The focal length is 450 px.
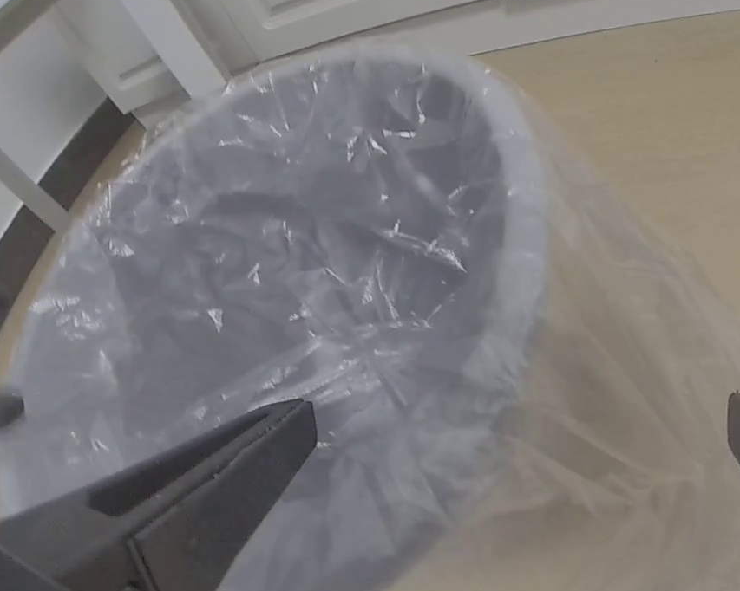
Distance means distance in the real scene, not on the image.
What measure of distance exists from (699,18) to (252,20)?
64.1 cm

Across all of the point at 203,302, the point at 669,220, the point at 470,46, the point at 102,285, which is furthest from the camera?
the point at 470,46

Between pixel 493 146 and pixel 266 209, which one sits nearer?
pixel 493 146

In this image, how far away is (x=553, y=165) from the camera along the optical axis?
0.106 metres

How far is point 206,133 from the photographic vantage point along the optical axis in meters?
0.222

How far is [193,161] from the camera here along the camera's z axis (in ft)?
0.747

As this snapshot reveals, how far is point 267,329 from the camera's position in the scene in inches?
10.29

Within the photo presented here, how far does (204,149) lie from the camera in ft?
0.740

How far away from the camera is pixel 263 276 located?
255mm

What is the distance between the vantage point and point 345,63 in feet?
0.587

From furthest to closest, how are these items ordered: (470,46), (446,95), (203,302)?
(470,46)
(203,302)
(446,95)

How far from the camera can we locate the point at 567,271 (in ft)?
0.304

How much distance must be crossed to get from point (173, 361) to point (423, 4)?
521 millimetres

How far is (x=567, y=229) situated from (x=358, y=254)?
15.6cm

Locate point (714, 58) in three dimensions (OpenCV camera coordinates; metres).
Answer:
(0.378, -0.256, 0.355)

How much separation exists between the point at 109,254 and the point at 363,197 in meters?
0.131

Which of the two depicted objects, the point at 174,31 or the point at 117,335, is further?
the point at 174,31

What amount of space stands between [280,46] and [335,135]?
53.3cm

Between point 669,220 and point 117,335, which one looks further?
point 669,220

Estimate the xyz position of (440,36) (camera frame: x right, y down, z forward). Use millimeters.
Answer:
(83, -354, 553)

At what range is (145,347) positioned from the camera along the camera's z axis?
212 mm

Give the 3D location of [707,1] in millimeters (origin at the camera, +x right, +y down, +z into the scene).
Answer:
(408, -359, 371)

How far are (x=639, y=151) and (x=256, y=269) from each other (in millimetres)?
349
